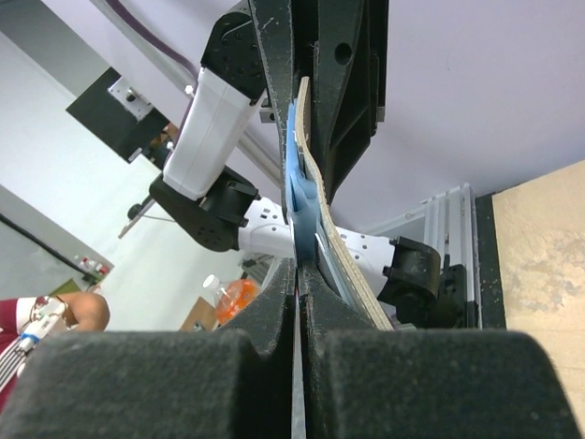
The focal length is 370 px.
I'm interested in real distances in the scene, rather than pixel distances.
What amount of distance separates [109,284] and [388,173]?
242.2cm

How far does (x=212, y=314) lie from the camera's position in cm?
295.5

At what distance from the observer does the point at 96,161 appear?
105.02 inches

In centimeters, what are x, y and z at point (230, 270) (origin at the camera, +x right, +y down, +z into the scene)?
(-51.9, 43.4, 310.8)

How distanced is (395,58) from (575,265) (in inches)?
15.25

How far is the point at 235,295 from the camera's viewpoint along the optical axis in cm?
72.5

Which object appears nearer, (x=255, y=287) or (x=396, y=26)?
(x=396, y=26)

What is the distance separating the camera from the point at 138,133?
114.6cm

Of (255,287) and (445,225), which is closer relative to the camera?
(445,225)

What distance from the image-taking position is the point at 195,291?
2.91 m

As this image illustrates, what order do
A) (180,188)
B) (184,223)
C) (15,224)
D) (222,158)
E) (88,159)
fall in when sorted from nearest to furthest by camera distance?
(222,158), (180,188), (184,223), (15,224), (88,159)

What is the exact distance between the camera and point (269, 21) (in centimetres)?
17.4

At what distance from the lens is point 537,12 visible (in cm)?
47.9

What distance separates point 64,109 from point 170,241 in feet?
3.92

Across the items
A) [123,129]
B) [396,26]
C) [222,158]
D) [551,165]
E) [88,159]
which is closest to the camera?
[222,158]

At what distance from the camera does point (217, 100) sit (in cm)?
34.0

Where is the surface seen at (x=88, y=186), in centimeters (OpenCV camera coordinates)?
(-143.7, -23.0, 260.2)

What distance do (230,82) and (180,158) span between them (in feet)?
0.41

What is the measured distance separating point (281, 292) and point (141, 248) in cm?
288.0

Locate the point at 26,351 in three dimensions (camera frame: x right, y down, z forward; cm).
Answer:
(-66.1, 32.8, 91.2)

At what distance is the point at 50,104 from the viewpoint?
255.4cm

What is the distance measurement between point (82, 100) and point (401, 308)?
1075mm

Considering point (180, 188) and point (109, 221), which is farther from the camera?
point (109, 221)
